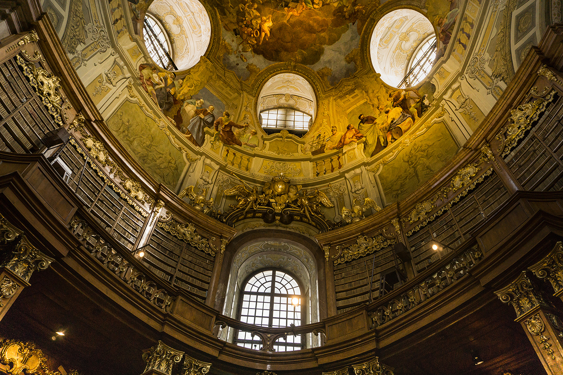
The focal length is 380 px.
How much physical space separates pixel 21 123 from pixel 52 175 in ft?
5.39

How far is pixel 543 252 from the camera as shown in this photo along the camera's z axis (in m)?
5.95

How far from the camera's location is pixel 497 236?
22.5 feet

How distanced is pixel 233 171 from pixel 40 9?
8.02 metres

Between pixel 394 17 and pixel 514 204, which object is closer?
pixel 514 204

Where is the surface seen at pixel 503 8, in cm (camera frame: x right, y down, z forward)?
(583, -471, 1006)

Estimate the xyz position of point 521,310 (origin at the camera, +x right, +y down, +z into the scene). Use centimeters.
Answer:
(372, 192, 595)

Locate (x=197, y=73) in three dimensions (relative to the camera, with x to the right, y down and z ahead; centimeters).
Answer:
(-336, -459, 1543)

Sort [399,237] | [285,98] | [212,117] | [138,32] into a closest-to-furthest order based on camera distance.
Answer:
[399,237] → [138,32] → [212,117] → [285,98]

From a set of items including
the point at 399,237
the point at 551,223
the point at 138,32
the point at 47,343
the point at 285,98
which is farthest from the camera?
the point at 285,98

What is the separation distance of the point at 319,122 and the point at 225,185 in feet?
17.9

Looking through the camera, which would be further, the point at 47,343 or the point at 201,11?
the point at 201,11

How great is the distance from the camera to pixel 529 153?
8.32 metres

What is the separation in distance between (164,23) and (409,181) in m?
11.3

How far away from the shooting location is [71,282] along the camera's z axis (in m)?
6.83

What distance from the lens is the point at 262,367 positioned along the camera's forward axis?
8.96 meters

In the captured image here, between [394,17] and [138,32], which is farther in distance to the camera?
[394,17]

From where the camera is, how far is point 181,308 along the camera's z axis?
8664 mm

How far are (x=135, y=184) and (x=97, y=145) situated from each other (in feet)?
4.83

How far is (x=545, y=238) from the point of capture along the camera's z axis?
19.2 ft

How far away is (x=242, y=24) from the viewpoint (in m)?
16.7

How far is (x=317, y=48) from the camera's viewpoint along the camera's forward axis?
687 inches

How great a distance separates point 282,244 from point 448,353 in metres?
6.70
